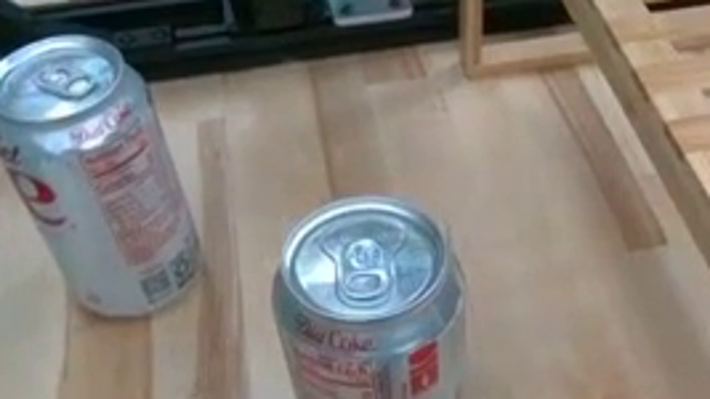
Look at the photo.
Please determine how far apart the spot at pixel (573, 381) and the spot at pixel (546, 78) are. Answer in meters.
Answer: around 0.226 m
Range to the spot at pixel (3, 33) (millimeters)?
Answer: around 536 mm
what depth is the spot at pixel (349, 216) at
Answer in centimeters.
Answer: around 29.4 cm
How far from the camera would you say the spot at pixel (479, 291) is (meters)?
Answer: around 0.424 m
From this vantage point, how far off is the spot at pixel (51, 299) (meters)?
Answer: around 0.445 m
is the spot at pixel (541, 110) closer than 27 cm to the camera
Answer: no
